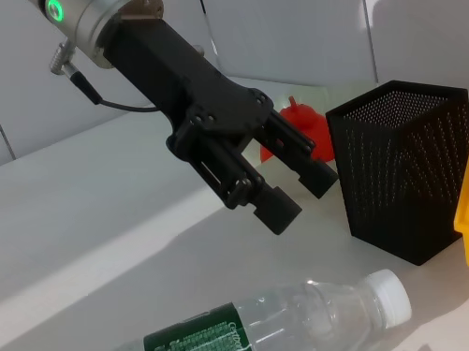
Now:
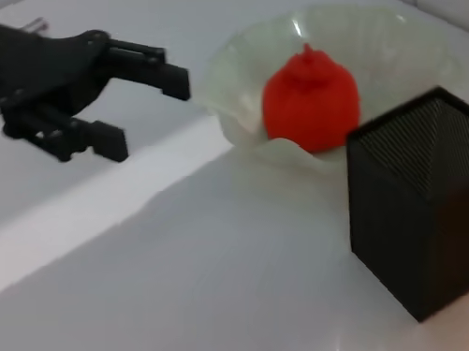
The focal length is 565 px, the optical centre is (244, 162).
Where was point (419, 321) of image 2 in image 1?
[418, 265]
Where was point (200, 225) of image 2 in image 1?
[220, 244]
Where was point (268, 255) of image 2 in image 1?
[282, 251]
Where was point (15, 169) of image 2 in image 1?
[53, 242]
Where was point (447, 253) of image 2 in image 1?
[423, 184]
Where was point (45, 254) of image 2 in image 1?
[85, 286]
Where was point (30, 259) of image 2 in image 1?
[72, 292]
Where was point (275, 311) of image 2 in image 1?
[294, 282]
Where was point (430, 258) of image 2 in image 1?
[409, 186]
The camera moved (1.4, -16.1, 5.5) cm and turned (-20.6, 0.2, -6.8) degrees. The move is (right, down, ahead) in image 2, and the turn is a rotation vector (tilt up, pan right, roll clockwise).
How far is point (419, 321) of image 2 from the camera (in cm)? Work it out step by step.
In image 1: (418, 265)
Lens distortion: small
Without the rotation = (418, 265) rotated by (20.6, -0.2, 6.8) degrees = (413, 80)
Shift in y = 80 - 321 = -241 px
Pixels from centre = 80 - 162 = -82 px
Depth = (focal length * move down - pixels from centre * move ahead) / shift = (565 * (-16.1) - (-82) * 5.5) / (-241) = (-9096.5 - (-451)) / (-241) = -8645.5 / (-241) = 35.9 cm
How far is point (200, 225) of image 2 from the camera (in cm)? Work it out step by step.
In image 1: (220, 244)
Lens distortion: small
Without the rotation = (220, 244) rotated by (20.6, -0.2, 6.8) degrees = (220, 35)
Shift in y = 35 - 225 = -190 px
Pixels from centre = 35 - 162 = -127 px
Depth = (focal length * move down - pixels from centre * move ahead) / shift = (565 * (-16.1) - (-127) * 5.5) / (-190) = (-9096.5 - (-698.5)) / (-190) = -8398 / (-190) = 44.2 cm
